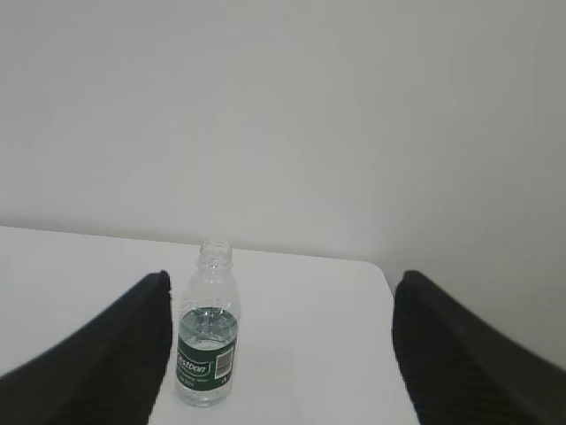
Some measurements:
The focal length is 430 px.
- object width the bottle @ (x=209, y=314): 5 centimeters.
